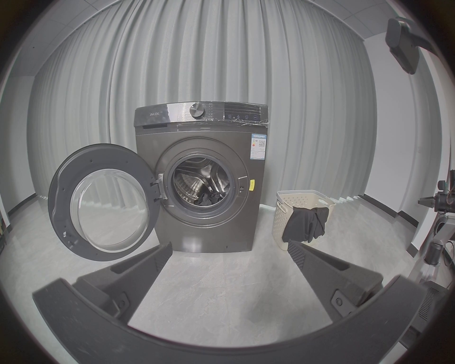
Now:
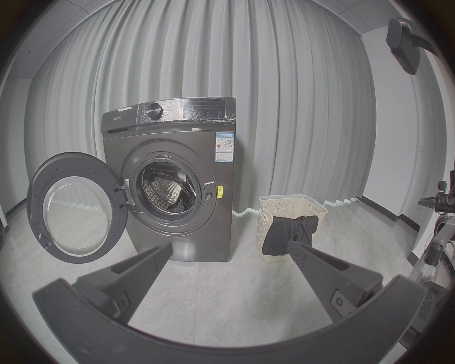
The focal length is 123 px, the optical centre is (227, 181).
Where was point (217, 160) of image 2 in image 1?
[251, 157]
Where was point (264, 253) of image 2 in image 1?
[284, 241]
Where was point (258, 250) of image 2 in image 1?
[275, 240]
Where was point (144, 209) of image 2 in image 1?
[175, 203]
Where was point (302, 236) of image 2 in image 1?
[316, 225]
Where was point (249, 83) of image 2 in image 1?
[265, 87]
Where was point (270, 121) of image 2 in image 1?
[282, 123]
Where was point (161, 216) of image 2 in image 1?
[191, 209]
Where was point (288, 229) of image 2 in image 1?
[305, 218]
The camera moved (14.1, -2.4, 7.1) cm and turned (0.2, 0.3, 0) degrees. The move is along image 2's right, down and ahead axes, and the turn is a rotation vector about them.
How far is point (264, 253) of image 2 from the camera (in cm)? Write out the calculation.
In image 1: (284, 241)
Lens distortion: too large to triangulate
Depth ≈ 58.0 cm
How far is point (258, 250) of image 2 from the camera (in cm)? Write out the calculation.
In image 1: (275, 240)
Lens distortion: too large to triangulate
Depth ≈ 75.1 cm
